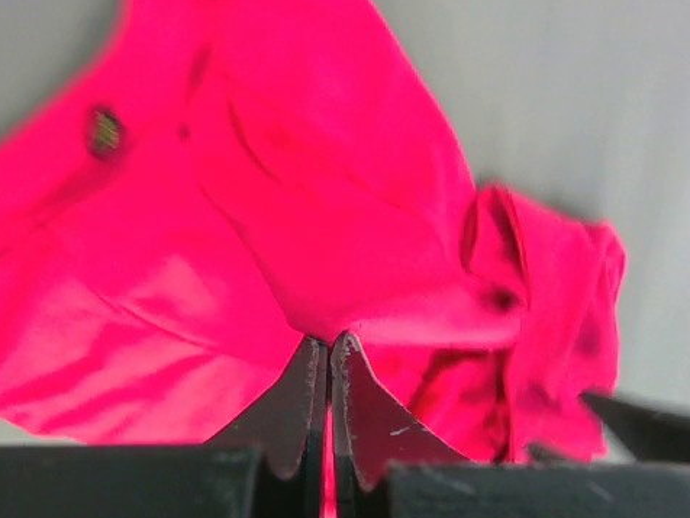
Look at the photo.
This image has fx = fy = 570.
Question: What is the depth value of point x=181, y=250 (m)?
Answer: 0.243 m

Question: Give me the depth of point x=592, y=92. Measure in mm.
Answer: 358 mm

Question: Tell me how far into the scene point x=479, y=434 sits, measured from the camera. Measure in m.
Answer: 0.390 m

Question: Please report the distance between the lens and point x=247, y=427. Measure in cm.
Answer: 8.4 cm

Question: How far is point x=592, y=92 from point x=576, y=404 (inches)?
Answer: 8.3 in

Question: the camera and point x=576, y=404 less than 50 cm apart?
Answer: Yes

